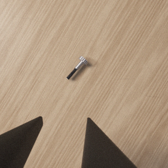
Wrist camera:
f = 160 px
Operator: What is the depth value of the bolt at (78, 66)?
(1) 17.7 in
(2) 8.7 in
Robot: 2
Operator: Guess how far the spot at (3, 54) is from the lens.
(1) 9.1 in
(2) 18.6 in
Robot: 1
Operator: Please tell me the depth of the spot at (132, 85) as seen from the camera.
(1) 71.6 in
(2) 36.1 in
(3) 9.1 in
(4) 18.2 in
Robot: 3
Operator: What's the range from the camera to the spot at (67, 128)?
(1) 9.2 in
(2) 13.1 in
Robot: 1
